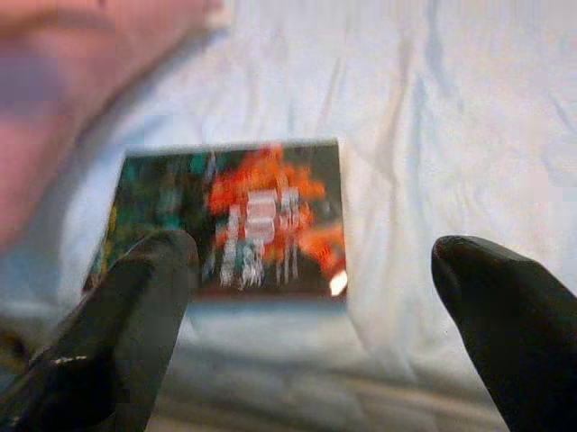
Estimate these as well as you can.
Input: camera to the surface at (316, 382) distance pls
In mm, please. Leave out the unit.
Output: 302
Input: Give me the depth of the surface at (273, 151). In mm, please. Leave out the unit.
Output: 314
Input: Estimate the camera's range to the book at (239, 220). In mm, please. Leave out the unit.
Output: 285
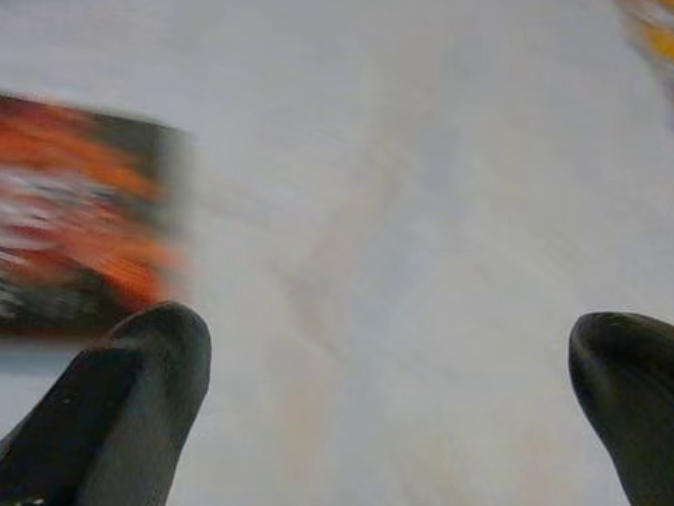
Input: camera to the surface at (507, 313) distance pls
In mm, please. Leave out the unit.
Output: 286
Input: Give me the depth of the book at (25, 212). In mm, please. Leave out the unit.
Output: 225
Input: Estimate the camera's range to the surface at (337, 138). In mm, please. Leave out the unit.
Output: 344
